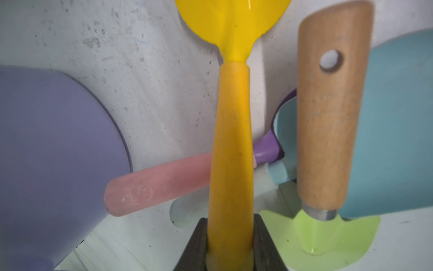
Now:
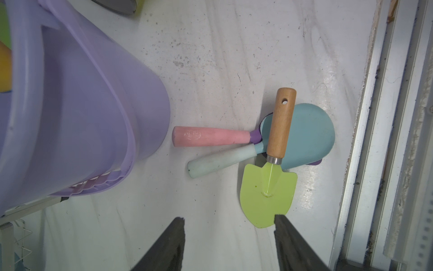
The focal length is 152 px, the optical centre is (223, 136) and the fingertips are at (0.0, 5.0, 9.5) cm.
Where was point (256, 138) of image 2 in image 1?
[269, 153]
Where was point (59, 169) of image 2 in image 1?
out of view
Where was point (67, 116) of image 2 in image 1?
out of view
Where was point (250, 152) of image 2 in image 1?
[263, 187]
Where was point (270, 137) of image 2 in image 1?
[302, 167]
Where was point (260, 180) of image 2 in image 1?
[294, 234]
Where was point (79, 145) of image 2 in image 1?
out of view
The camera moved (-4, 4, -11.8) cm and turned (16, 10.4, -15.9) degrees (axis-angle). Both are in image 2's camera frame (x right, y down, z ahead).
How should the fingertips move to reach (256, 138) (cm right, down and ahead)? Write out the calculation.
In image 1: (269, 153)
Lens distortion: small
Corrected for the turn = (269, 153) rotated by (-16, -10.4, 15.9) degrees = (230, 206)
Parallax in y = 206 − 138 = 68 px
Pixels from centre = 206 − 136 = 70 px
Depth = (focal length × move down − pixels from centre × move ahead) / parallax = (152 × 4 − 70 × (-11.8)) / 68 = (608 − (-826)) / 68 = 1434 / 68 = 21.1 cm
Right of the camera ≈ 4.4 cm
Down from the camera ≈ 0.3 cm
Offset = (right, down, depth) − fingertips = (4.4, 0.3, 21.1) − (0.0, 5.0, 9.5) = (4.4, -4.7, 11.6) cm
Between the fingers? no
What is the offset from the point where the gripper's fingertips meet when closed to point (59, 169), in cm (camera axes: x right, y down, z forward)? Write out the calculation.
In image 1: out of view, so can't triangulate
Depth ≈ 10.9 cm
Right of the camera ≈ -11.8 cm
Down from the camera ≈ 2.2 cm
Offset = (right, down, depth) − fingertips = (-11.8, 2.2, 10.9) − (0.0, 5.0, 9.5) = (-11.8, -2.8, 1.4) cm
Between the fingers? no
